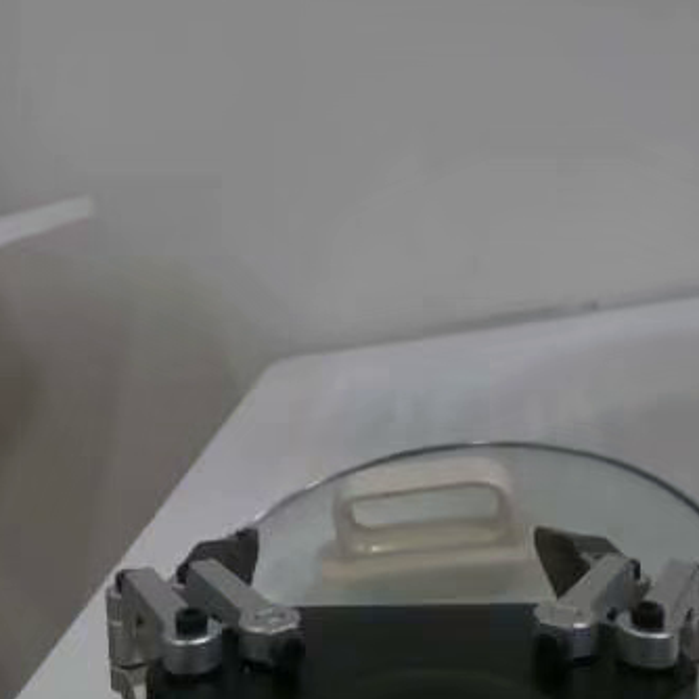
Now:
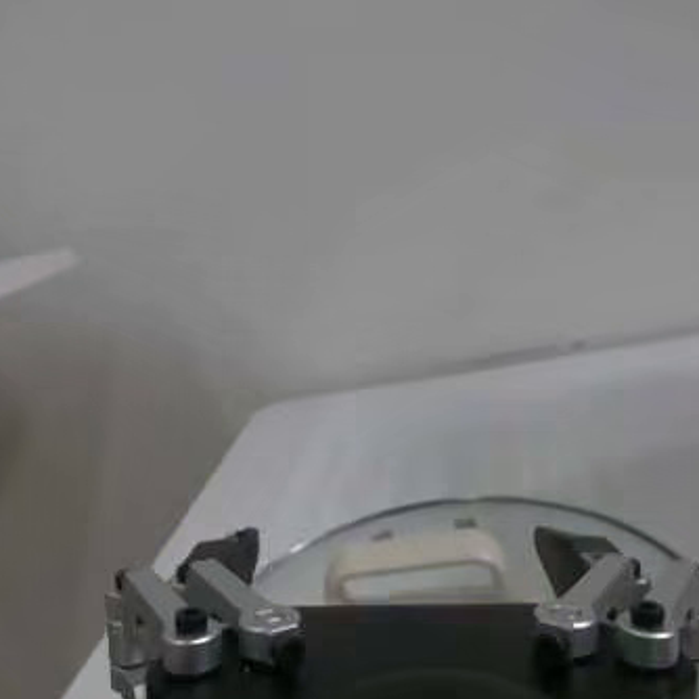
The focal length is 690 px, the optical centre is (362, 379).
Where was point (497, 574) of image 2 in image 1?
[503, 499]
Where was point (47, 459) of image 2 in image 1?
[61, 413]
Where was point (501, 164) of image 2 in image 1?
[517, 119]
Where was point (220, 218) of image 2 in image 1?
[235, 173]
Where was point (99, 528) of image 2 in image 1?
[112, 483]
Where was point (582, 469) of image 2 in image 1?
[590, 418]
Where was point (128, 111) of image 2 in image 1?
[145, 63]
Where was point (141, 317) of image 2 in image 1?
[155, 271]
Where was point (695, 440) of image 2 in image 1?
out of view
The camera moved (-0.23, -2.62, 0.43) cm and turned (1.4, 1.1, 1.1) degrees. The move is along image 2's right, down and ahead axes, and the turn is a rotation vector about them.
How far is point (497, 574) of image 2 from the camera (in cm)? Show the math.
Match in image 1: (503, 499)
Lens distortion: small
With the camera's turn undone = (503, 499) rotated by (-1.4, -1.1, -1.1) degrees = (492, 513)
Disparity in y = 513 - 574 = -61 px
Pixels from centre = 513 - 379 = 134 px
Depth = (focal length * move down - pixels from centre * move ahead) / disparity = (690 * (-2.62) - 134 * 0.43) / (-61) = (-1807.8 - 57.62) / (-61) = -1865.42 / (-61) = 30.6 cm
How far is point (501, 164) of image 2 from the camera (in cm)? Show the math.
Match in image 1: (517, 119)
Lens distortion: small
With the camera's turn undone = (517, 119) rotated by (-1.4, -1.1, -1.1) degrees = (497, 136)
Disparity in y = 136 - 164 = -28 px
Pixels from centre = 136 - 379 = -243 px
Depth = (focal length * move down - pixels from centre * move ahead) / disparity = (690 * (-2.62) - (-243) * 0.43) / (-28) = (-1807.8 - (-104.49)) / (-28) = -1703.31 / (-28) = 60.8 cm
